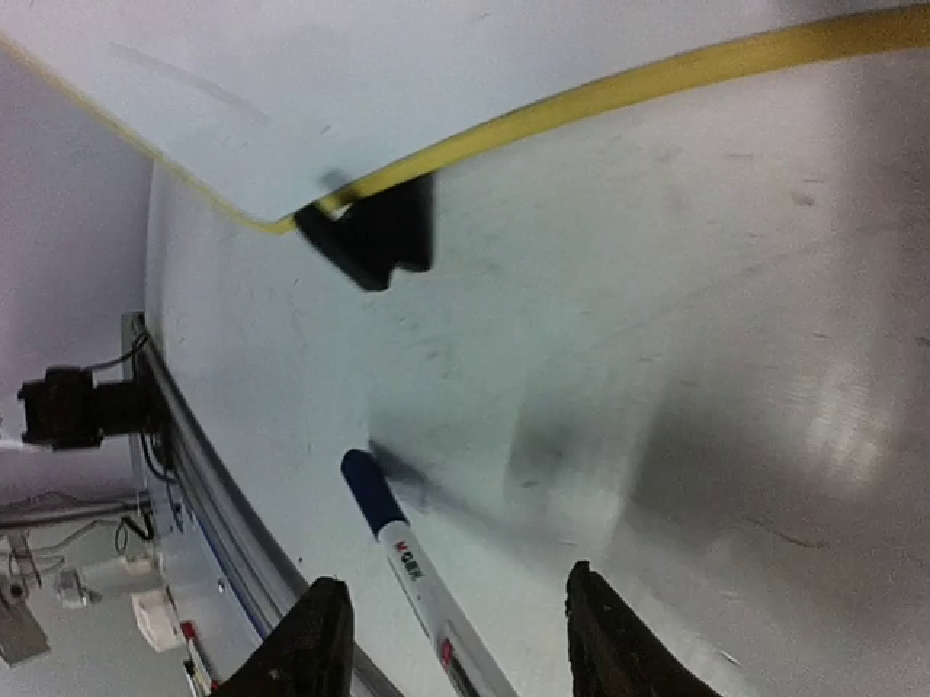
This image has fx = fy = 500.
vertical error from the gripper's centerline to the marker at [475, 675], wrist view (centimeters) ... 2.0 down
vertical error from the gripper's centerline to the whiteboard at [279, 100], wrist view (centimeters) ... 9.5 up
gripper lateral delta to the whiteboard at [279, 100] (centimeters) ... 4.3 left
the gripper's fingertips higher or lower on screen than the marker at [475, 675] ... higher
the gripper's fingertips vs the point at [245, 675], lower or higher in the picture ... higher
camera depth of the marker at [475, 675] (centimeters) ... 9.7
